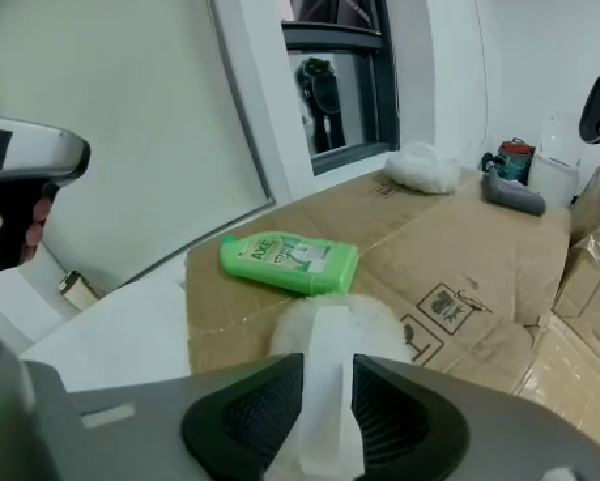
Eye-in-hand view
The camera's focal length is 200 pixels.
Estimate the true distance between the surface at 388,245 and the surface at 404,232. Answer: 4.2 centimeters.
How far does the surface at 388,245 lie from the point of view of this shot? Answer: 27.9 centimeters.
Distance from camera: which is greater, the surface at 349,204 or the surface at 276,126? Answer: The surface at 276,126.
